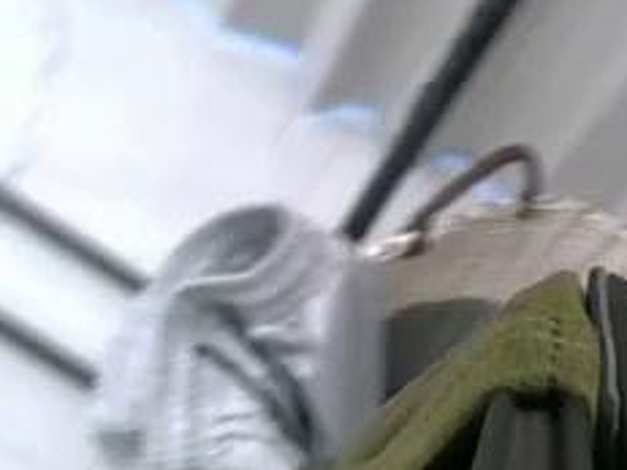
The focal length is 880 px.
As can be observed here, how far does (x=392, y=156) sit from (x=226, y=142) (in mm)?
618

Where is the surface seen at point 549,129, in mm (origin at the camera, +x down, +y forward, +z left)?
(-167, 1349, -367)

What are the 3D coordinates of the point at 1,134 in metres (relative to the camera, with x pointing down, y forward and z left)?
(-0.117, 1.200, 0.370)

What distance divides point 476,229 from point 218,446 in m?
0.302

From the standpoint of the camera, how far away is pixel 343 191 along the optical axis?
4.466 feet

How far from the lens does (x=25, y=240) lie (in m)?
1.104

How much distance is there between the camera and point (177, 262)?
0.566 metres

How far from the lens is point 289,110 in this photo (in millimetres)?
1435

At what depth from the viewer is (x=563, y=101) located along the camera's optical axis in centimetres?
132.0

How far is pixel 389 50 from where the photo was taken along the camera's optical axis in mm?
1384

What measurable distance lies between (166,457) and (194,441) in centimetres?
1.7

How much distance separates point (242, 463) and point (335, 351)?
83 millimetres

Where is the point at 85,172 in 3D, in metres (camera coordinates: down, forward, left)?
(-0.074, 1.206, 0.276)

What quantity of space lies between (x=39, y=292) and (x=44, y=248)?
0.199 ft

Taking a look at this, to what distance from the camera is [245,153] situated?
1339 mm

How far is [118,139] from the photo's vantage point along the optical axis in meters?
1.267

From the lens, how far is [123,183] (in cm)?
122.1
